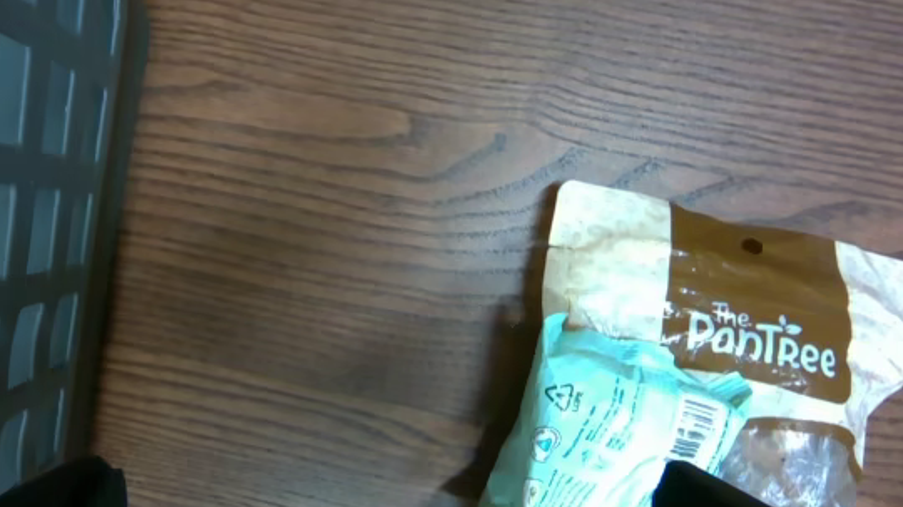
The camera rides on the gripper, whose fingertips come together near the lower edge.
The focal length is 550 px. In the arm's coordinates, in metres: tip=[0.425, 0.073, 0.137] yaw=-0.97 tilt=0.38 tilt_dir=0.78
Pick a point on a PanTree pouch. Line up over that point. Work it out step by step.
PanTree pouch: at (770, 303)
Going straight down, the gripper lands at: (396, 346)
Offset right in the image ≈ 0.136 m
Offset up in the image ≈ 0.024 m
Image right, in the arm's axes = (cos(yaw), sin(yaw)) = (cos(-0.97), sin(-0.97)) = (0.565, -0.825)
Image up, in the arm's axes = (-sin(yaw), cos(yaw)) = (0.825, 0.565)
Move = offset right × image right + offset up × image up = 0.136 × (0.565, -0.825) + 0.024 × (0.825, 0.565) = (0.097, -0.099) m
New position = tip + move = (0.425, 0.073) + (0.097, -0.099) = (0.522, -0.026) m
Distance to move = √(0.097² + (-0.099)²) = 0.139 m
Lined up before moving (within 0.02 m)? 0.139 ≥ 0.02, so no
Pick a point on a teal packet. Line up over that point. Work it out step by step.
Teal packet: at (617, 414)
Going straight down, the gripper lands at: (396, 346)
Offset right in the image ≈ 0.076 m
Offset up in the image ≈ -0.012 m
Image right, in the arm's axes = (cos(yaw), sin(yaw)) = (cos(-0.97), sin(-0.97)) = (0.565, -0.825)
Image up, in the arm's axes = (-sin(yaw), cos(yaw)) = (0.825, 0.565)
Move = offset right × image right + offset up × image up = 0.076 × (0.565, -0.825) + (-0.012) × (0.825, 0.565) = (0.033, -0.069) m
New position = tip + move = (0.425, 0.073) + (0.033, -0.069) = (0.458, 0.004) m
Distance to move = √(0.033² + (-0.069)²) = 0.076 m
Lined up before moving (within 0.02 m)? 0.076 ≥ 0.02, so no
